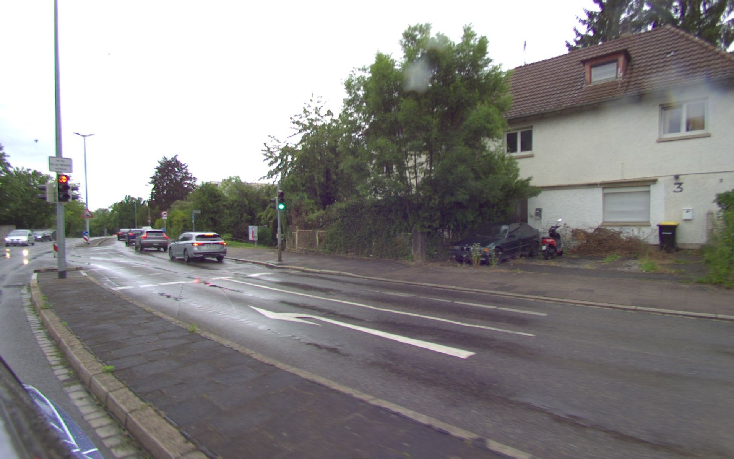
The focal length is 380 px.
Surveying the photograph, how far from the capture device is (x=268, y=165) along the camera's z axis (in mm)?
28040

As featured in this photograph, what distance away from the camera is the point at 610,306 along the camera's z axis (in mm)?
7582

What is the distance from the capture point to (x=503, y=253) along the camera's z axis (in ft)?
39.7

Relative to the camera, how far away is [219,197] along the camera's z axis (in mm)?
41247

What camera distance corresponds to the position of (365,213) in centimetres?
1683

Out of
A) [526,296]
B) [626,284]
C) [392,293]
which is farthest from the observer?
[392,293]

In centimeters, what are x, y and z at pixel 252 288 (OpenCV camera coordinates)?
(-295, 159, 1034)

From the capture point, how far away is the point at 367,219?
16.8m

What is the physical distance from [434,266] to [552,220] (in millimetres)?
6631

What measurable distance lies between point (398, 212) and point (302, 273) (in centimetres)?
438

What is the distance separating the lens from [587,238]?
15179 millimetres

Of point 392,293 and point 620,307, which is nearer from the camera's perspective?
point 620,307

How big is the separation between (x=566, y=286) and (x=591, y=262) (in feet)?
13.6

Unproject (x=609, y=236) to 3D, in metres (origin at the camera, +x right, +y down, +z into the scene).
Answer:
(9.54, 0.30, 14.64)

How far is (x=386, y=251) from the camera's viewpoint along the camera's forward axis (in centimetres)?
1593

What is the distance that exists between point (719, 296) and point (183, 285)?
13.0 m

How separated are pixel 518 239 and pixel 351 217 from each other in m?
7.31

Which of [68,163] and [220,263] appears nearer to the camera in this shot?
[68,163]

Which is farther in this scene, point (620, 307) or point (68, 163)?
point (68, 163)

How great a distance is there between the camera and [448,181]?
12705 mm

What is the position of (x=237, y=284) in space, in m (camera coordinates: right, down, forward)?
(-3.60, 1.60, 11.06)

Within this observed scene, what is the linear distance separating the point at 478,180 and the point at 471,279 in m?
4.75

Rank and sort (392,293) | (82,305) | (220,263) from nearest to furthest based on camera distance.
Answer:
(82,305) → (392,293) → (220,263)
